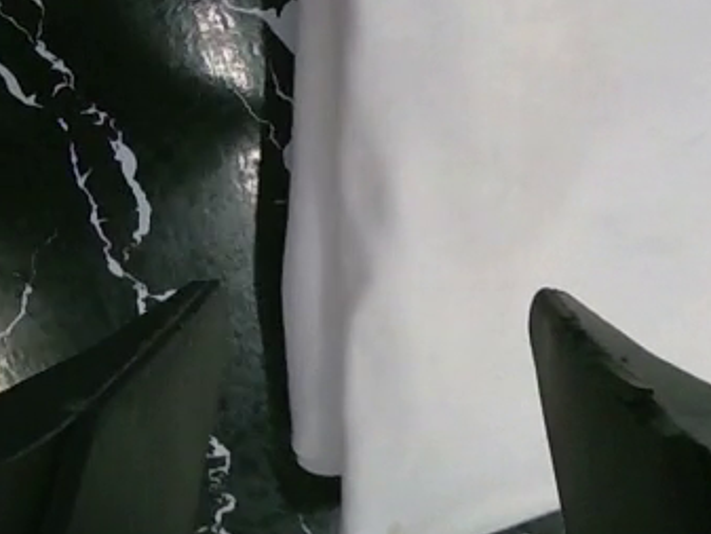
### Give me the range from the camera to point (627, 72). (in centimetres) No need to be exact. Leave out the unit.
20

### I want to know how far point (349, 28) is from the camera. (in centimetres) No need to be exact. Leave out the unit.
17

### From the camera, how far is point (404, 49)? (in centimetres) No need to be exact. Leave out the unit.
18

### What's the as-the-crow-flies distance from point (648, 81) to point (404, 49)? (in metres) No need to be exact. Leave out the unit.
0.07

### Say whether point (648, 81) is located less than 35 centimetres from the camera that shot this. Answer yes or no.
Yes

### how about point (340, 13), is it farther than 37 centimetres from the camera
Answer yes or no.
No

